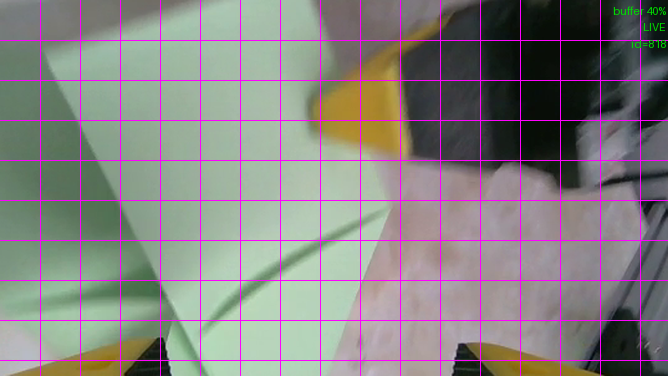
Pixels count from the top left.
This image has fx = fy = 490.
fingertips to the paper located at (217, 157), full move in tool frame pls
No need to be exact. About 3cm to the left, 1cm up and 8cm forward.
